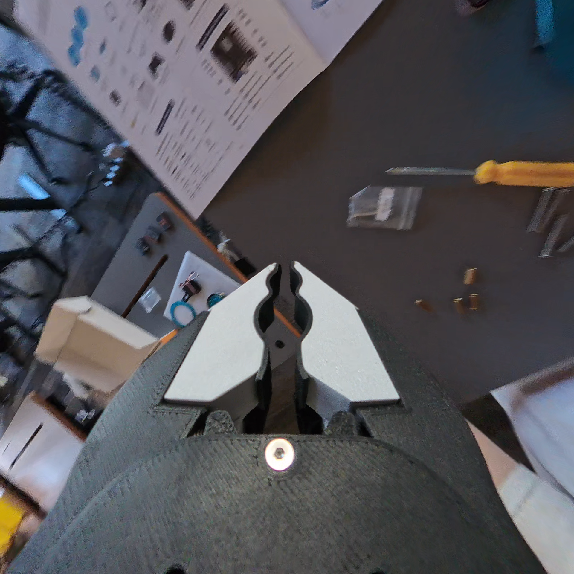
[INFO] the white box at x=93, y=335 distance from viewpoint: 94 centimeters.
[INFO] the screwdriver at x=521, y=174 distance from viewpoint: 19 centimeters.
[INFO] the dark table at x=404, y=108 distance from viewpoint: 21 centimeters.
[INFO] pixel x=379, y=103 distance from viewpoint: 21 centimeters.
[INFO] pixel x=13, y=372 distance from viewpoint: 285 centimeters.
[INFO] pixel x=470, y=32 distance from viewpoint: 19 centimeters.
